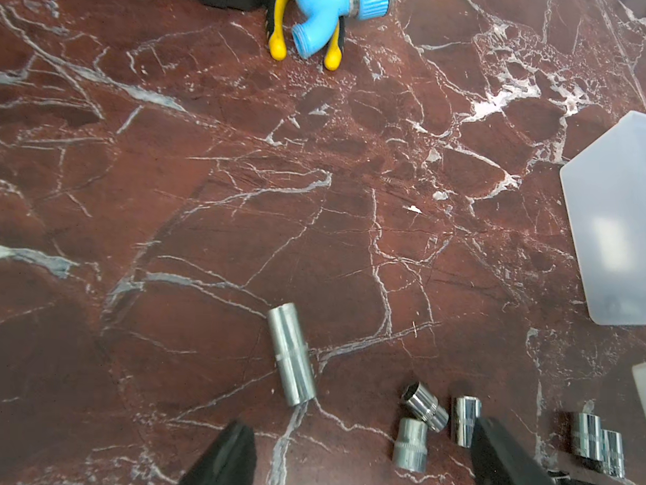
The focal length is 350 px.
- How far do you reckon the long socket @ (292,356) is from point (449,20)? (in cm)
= 31.4
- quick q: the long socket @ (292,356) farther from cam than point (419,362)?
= No.
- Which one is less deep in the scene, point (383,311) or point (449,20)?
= point (383,311)
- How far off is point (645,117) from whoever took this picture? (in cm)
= 23.7
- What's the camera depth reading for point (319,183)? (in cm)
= 23.7
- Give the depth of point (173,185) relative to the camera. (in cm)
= 21.5
